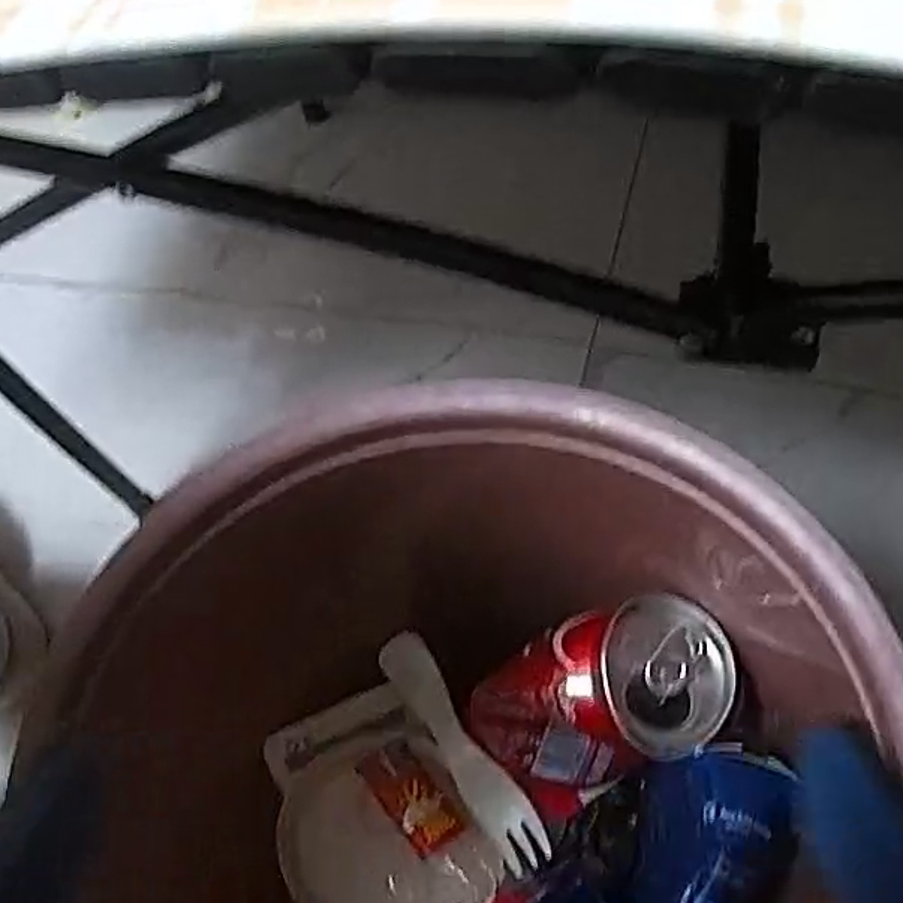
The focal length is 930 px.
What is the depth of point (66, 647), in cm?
26.8
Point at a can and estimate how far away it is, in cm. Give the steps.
Position in the image: (626, 683)
Edges: (564, 622), (641, 762)
Size in the image = sqrt((641 - 564)^2 + (762 - 622)^2) = 160 px
True size: about 5.3 cm
Depth = focal length * true size / size in the image = 930 * 5.3 / 160 = 30.8 cm
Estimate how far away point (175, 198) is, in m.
0.28
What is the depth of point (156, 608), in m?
0.28
